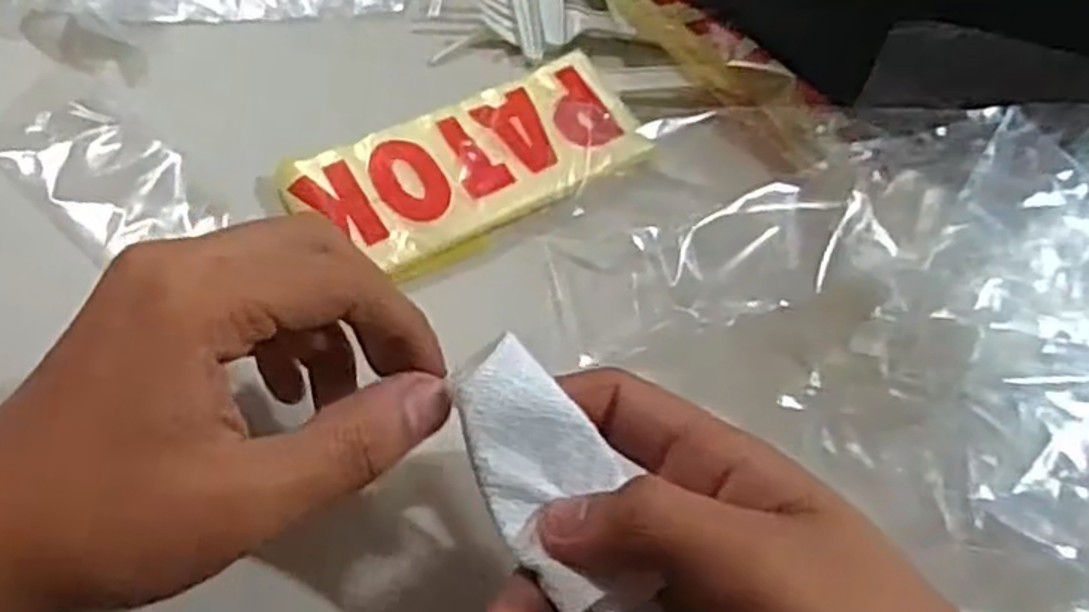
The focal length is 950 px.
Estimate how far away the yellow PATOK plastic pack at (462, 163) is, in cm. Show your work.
Opposite edges: (286, 211), (606, 86)
Physical size ~ 12.3 cm
Size in the image = sqrt((606 - 286)**2 + (211 - 86)**2) = 344 px
Depth = focal length * physical size / size in the image = 950 * 12.3 / 344 = 34.0 cm
